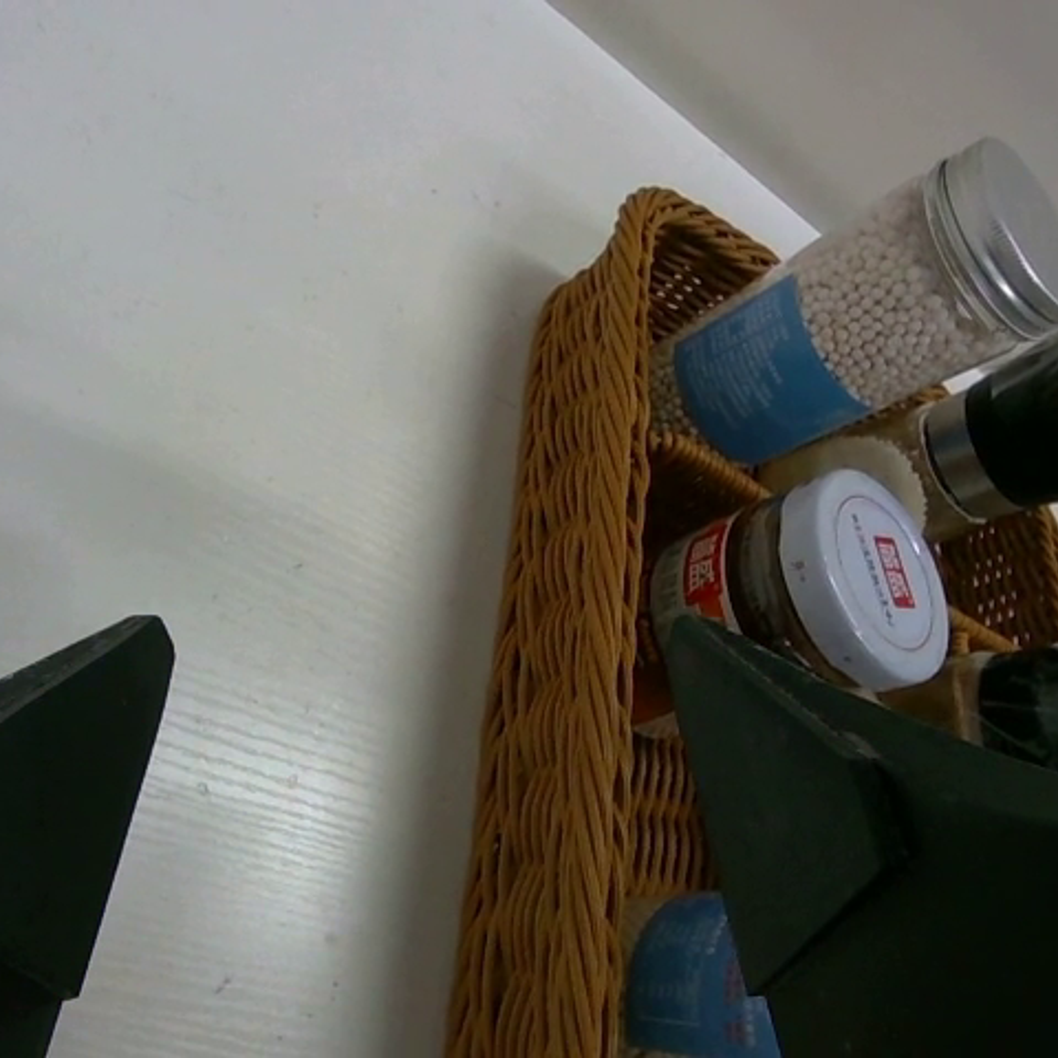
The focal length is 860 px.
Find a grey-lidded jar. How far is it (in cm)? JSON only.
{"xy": [955, 270], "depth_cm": 23.2}
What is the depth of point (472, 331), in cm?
32.9
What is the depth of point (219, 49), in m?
0.309
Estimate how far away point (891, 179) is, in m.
0.543
